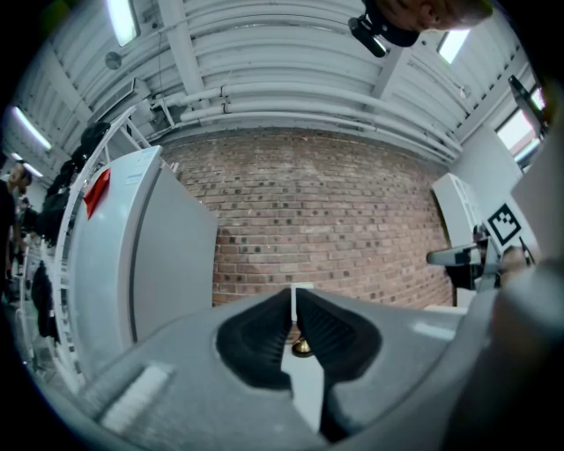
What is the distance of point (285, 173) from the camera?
0.967 m

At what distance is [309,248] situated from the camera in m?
0.794

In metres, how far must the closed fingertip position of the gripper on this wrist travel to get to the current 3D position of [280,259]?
0.677

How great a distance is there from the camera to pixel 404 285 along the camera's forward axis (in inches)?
28.65

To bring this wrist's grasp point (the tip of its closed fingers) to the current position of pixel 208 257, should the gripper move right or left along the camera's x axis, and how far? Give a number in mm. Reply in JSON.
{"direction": "left", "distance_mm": 410}

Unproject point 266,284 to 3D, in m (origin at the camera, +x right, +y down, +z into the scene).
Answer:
(-0.115, 0.359, 0.711)

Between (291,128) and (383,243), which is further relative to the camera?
(291,128)

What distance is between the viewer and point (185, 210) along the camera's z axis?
442 millimetres

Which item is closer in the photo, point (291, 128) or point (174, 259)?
point (174, 259)

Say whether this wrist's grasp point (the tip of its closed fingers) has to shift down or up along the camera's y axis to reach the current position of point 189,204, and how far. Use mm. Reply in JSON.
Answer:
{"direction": "up", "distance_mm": 123}

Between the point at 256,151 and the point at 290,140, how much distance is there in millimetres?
331

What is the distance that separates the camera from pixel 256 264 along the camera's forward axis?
0.746 m

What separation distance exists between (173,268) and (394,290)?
1.234m

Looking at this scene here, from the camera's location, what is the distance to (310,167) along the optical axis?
3.276 feet

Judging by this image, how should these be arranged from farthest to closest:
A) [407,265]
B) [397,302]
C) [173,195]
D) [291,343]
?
[407,265], [397,302], [291,343], [173,195]

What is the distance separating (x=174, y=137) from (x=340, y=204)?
1896 mm

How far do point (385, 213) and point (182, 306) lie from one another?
4.389 ft

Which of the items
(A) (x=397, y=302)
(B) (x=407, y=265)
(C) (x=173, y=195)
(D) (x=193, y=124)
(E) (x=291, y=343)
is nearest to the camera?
(C) (x=173, y=195)

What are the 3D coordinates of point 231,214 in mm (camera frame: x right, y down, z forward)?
(-366, -50, 838)

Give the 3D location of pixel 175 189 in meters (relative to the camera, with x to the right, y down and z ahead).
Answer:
(-0.387, -0.113, 0.379)

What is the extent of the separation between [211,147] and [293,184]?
85.9 centimetres

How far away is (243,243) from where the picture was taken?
78.2cm

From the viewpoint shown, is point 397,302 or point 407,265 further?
point 407,265

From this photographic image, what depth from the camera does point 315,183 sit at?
3.122 feet

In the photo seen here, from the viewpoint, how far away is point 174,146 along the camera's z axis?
1056mm

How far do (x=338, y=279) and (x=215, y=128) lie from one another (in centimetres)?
176.5

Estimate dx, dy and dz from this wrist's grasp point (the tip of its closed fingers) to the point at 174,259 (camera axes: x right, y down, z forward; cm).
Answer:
(-39.5, 7.7, 26.2)
